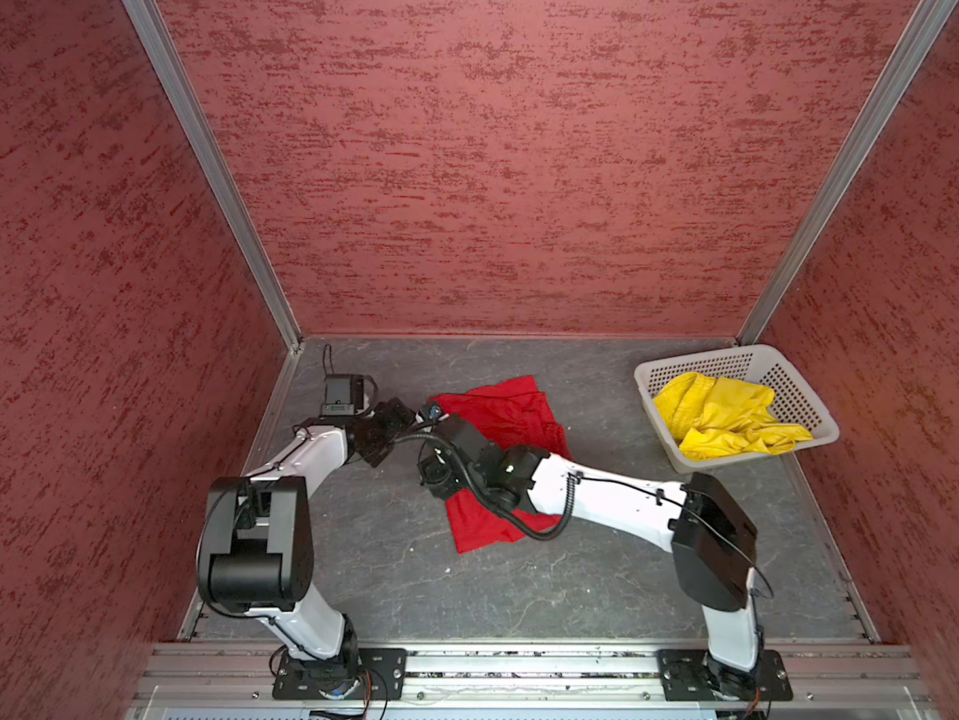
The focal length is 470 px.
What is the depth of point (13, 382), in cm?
54.7
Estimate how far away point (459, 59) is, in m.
0.778
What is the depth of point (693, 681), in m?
0.749
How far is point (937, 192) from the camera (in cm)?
74.1
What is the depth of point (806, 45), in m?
0.774
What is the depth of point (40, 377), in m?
0.580
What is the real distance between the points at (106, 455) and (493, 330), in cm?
83.7
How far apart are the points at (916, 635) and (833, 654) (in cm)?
12.8
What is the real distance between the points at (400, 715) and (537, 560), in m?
0.323
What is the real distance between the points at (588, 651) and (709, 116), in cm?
95.3
